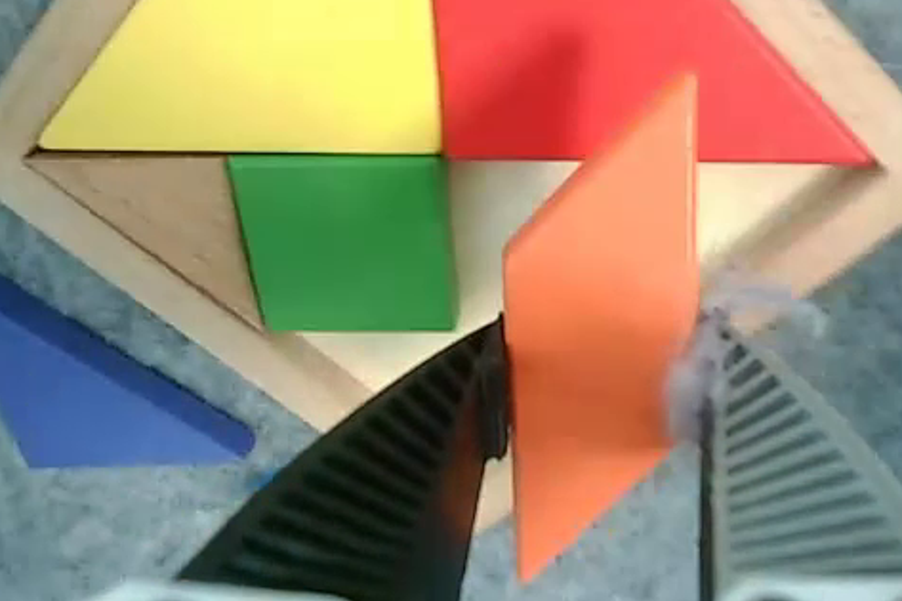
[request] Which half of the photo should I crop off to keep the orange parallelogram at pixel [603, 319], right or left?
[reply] left
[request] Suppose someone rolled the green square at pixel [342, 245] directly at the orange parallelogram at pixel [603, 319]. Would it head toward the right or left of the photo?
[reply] right
